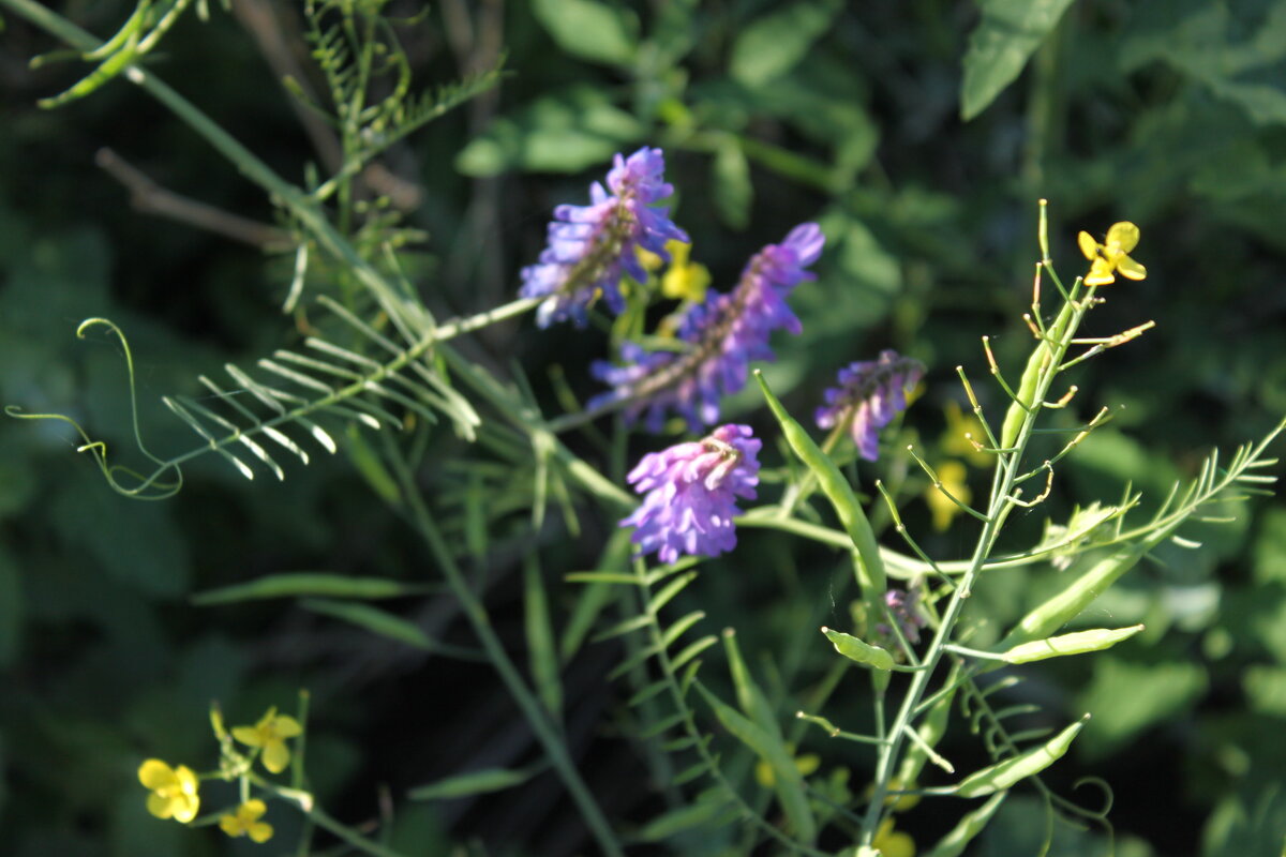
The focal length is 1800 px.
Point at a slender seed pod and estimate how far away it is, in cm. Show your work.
Location: (837, 500)
Edge pixels: (758, 372), (879, 613)
Size in the image = √((879 − 758)² + (613 − 372)²) = 270 px
Actual size ≈ 5.0 cm
Depth = focal length × actual size ÷ size in the image = 1800 × 5.0 ÷ 270 = 33.3 cm
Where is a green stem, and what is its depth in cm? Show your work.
Location: (965, 586)
Edge pixels: (861, 841), (1092, 289)
Size in the image = √((1092 − 861)² + (841 − 289)²) = 598 px
Actual size ≈ 10.9 cm
Depth = focal length × actual size ÷ size in the image = 1800 × 10.9 ÷ 598 = 32.8 cm
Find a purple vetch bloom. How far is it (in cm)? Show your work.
Location: (715, 340)
Edge pixels: (625, 417), (823, 242)
Size in the image = √((823 − 625)² + (417 − 242)²) = 264 px
Actual size ≈ 5.9 cm
Depth = focal length × actual size ÷ size in the image = 1800 × 5.9 ÷ 264 = 40.2 cm
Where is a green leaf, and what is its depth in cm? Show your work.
Location: (304, 587)
Edge pixels: (192, 598), (423, 587)
Size in the image = √((423 − 192)² + (598 − 587)²) = 231 px
Actual size ≈ 5.4 cm
Depth = focal length × actual size ÷ size in the image = 1800 × 5.4 ÷ 231 = 42.1 cm
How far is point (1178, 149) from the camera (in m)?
0.51
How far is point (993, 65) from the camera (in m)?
0.41
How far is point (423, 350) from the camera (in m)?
0.39
